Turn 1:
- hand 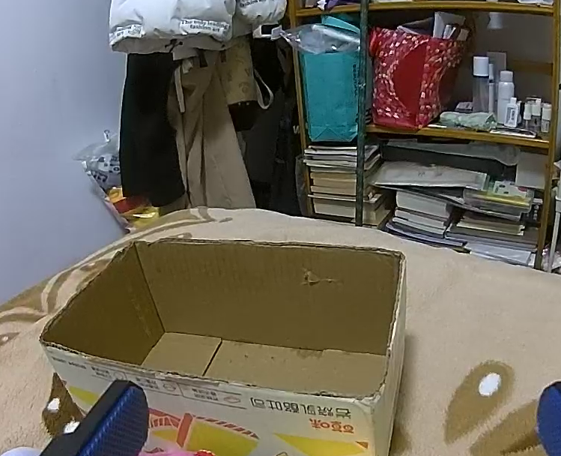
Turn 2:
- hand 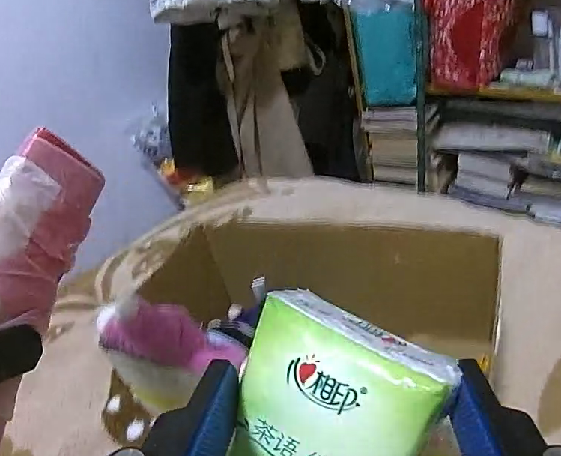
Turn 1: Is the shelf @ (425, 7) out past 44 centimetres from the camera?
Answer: Yep
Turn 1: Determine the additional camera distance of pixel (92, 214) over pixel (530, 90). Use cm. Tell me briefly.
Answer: The extra depth of pixel (92, 214) over pixel (530, 90) is 33.9 centimetres.
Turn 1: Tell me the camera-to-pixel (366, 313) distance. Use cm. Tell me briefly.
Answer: From where the picture was taken, pixel (366, 313) is about 36.6 centimetres away.
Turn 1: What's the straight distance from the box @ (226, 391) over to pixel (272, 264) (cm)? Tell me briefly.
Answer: Measured in 3D, the distance from the box @ (226, 391) to pixel (272, 264) is 14.4 centimetres.
